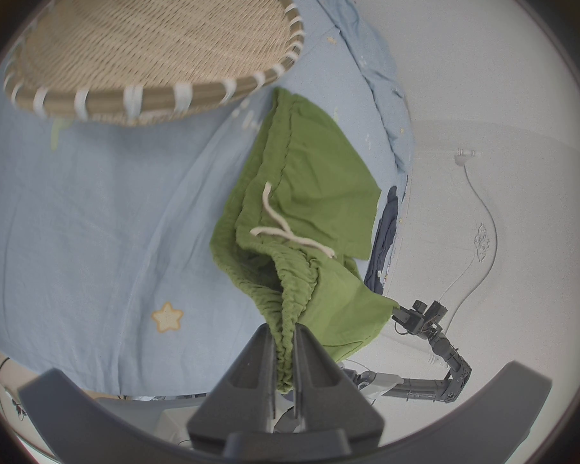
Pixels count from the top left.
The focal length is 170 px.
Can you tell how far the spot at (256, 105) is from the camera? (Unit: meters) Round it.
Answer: 0.17
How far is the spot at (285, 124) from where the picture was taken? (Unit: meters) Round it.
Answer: 0.20
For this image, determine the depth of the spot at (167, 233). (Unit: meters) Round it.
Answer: 0.13
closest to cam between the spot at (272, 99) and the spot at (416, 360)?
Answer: spot at (272, 99)
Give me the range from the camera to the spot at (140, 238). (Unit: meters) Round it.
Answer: 0.12
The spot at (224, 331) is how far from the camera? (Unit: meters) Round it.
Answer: 0.19
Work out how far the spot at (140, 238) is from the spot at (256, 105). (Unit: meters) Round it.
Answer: 0.20
